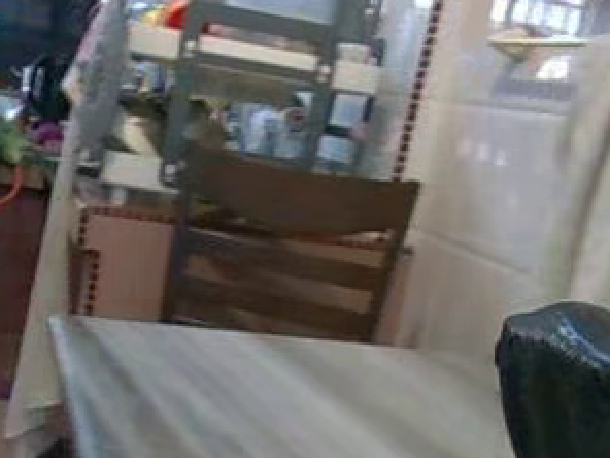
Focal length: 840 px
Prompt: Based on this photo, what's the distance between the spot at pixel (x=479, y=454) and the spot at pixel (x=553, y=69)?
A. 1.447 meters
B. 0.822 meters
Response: B.

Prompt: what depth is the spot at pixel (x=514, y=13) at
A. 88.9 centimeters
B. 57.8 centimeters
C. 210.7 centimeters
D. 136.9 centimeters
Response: D.

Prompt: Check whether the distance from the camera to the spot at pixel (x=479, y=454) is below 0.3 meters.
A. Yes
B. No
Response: B.

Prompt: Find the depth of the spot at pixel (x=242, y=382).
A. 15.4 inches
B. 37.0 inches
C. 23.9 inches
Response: C.

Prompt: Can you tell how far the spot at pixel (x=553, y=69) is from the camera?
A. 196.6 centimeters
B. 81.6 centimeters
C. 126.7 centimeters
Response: C.

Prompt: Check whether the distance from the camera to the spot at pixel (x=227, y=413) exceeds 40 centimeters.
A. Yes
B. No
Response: A.

